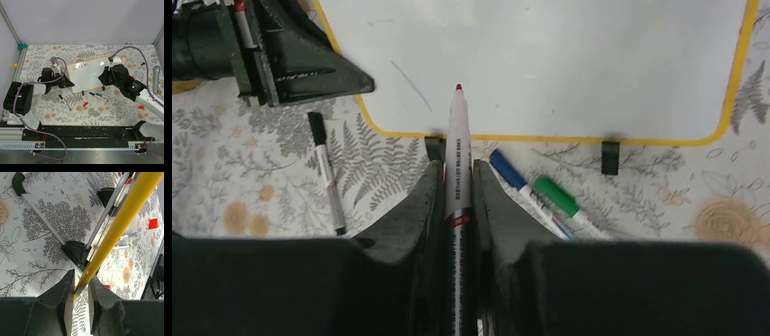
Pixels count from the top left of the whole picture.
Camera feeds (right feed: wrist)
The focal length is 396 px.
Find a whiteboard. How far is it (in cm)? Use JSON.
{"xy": [600, 18], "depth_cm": 24.5}
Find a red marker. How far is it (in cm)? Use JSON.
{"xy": [457, 140], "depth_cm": 14.8}
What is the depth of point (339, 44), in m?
0.332
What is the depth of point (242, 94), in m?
0.312
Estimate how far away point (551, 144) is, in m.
0.347
